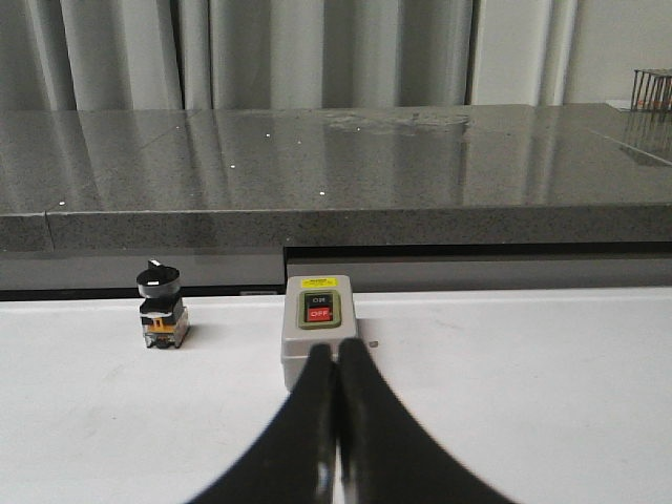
- Please report the distance between the lens and the point at (496, 57). Reply in plain English.
- The point at (496, 57) sits about 1.027 m away.
- What's the z-distance of the point at (558, 37) from the camera? Reply in plain English.
- Roughly 1.004 m from the viewpoint.
- When you look at this picture and think about how far things are from the camera, which would you say is nearer, the point at (531, 268) or the point at (654, 92)? Reply in plain English.
- It's the point at (531, 268).
